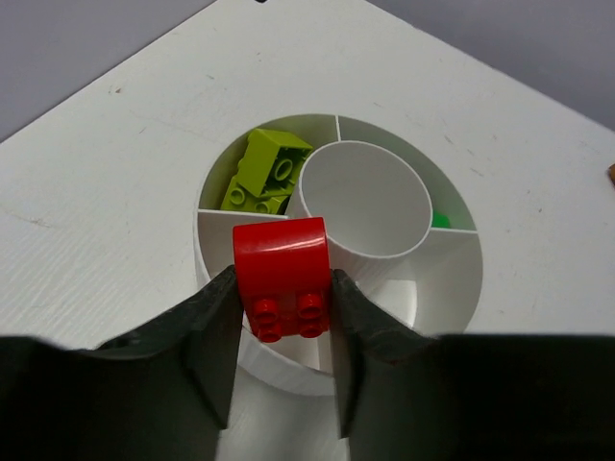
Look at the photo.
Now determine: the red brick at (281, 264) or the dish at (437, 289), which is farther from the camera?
the dish
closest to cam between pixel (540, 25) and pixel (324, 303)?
pixel (324, 303)
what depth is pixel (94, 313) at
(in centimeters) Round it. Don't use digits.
twenty-three centimetres
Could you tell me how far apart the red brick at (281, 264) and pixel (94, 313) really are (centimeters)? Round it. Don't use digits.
sixteen centimetres
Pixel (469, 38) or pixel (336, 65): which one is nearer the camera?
pixel (336, 65)
